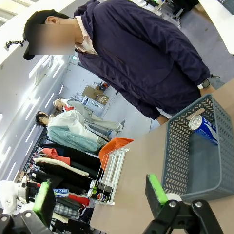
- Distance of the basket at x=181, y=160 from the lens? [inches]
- 22.3in
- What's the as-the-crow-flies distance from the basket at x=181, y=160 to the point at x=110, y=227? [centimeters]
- 56.7cm
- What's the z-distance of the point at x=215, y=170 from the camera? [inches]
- 18.6in
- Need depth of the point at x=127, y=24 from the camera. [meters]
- 0.559m
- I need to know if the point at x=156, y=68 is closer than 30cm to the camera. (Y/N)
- N
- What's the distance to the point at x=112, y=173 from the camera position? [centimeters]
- 112.1cm
